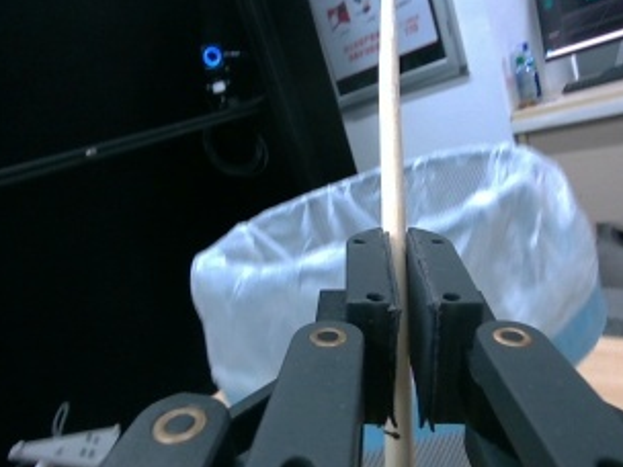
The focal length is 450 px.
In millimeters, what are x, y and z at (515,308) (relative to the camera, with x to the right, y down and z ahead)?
(96, 35, 199)

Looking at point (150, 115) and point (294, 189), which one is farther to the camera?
point (294, 189)

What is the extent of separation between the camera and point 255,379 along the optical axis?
24.7 cm

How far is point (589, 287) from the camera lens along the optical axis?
214mm

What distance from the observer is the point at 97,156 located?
1.360 metres

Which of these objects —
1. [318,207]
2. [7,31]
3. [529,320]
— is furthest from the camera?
[7,31]

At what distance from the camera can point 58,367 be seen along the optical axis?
1317 millimetres

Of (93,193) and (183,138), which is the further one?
(183,138)

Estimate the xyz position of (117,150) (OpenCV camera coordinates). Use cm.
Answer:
(-57.3, -24.8, 139.7)

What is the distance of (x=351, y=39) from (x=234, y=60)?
1.473 ft

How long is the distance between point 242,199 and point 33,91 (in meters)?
0.711

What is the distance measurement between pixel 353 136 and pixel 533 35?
0.791 meters

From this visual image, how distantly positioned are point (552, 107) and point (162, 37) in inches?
51.01

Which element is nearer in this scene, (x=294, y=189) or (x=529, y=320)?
(x=529, y=320)

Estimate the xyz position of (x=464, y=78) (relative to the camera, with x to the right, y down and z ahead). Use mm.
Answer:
(528, -534, 1490)

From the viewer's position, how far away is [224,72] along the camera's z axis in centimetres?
166.2

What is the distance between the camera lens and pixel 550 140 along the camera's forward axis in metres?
1.391

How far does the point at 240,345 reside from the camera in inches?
9.67

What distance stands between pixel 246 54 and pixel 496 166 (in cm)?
158.2

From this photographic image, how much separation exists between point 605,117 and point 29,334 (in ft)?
5.759

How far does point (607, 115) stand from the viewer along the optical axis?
1242 mm

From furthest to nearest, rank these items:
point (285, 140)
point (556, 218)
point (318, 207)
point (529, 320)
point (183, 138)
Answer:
1. point (285, 140)
2. point (183, 138)
3. point (318, 207)
4. point (556, 218)
5. point (529, 320)

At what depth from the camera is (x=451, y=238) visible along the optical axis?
0.196 m
